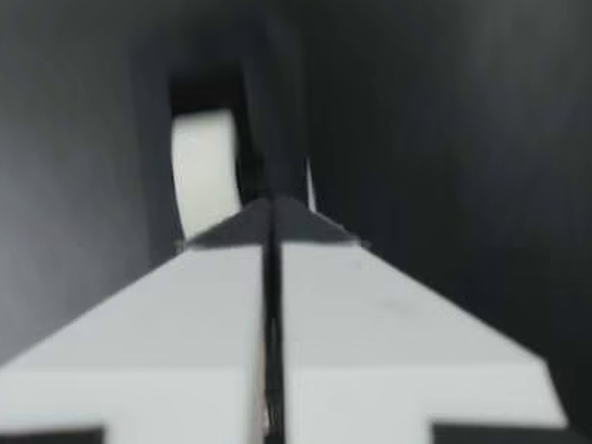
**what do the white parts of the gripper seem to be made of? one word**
plastic

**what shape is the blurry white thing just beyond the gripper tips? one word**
oblong

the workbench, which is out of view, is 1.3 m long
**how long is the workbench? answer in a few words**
1.3 m

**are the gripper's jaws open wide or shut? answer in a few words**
shut, or very nearly

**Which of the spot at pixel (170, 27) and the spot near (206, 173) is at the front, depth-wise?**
the spot near (206, 173)

